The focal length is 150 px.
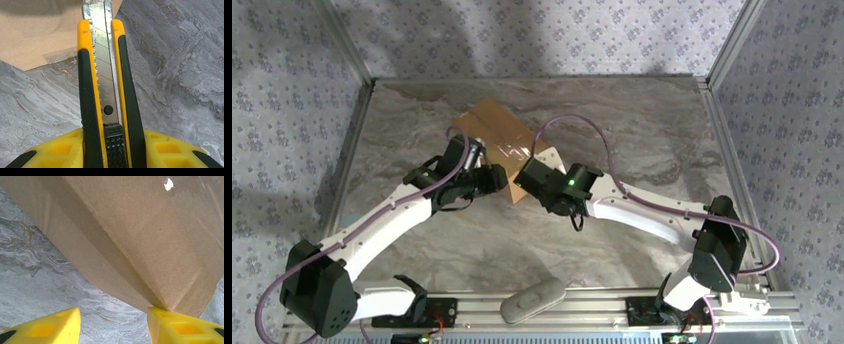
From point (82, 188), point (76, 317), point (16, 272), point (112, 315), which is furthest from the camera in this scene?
point (112, 315)

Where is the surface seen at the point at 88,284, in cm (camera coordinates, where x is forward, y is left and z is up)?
(22.6, 3.7, -3.7)

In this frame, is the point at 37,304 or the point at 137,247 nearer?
the point at 137,247

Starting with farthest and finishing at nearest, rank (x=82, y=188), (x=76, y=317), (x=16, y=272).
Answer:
1. (x=16, y=272)
2. (x=76, y=317)
3. (x=82, y=188)

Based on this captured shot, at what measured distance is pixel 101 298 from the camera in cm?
23.4

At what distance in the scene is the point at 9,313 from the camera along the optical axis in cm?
18.0

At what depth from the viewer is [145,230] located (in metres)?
0.08

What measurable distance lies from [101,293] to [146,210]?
0.591ft

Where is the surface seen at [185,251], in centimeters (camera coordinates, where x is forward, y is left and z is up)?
(9.0, -4.5, 0.5)

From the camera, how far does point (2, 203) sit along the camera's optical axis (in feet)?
0.59

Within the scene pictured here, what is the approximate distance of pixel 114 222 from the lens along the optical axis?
7.0 centimetres

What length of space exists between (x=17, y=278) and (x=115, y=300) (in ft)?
0.48

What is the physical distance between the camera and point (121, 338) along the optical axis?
0.812 feet

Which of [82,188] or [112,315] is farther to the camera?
[112,315]

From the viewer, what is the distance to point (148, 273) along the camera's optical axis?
77 mm

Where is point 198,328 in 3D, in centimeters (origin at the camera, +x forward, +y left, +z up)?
(6.4, -3.8, -3.0)

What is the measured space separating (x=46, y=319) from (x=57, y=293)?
5.54 inches

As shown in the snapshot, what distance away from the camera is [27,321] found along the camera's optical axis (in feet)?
0.62

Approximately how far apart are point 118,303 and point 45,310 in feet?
0.38

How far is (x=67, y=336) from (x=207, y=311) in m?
0.39

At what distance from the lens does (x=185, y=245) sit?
3.56 inches

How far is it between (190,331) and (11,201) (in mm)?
231

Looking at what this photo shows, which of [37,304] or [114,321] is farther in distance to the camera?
[114,321]
